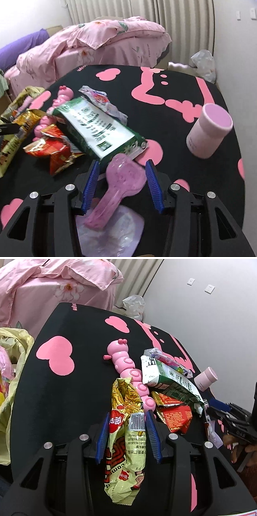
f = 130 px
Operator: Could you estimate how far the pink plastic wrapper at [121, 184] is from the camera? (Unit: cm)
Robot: 11.8 centimetres from the camera.
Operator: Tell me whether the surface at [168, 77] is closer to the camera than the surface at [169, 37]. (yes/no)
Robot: yes
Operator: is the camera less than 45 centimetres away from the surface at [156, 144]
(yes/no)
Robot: yes
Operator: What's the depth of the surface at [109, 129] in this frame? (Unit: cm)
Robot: That's 16.5 centimetres.
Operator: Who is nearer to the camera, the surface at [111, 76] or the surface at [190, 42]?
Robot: The surface at [111, 76].
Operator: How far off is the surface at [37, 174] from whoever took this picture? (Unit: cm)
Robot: Maybe 14.5 centimetres.
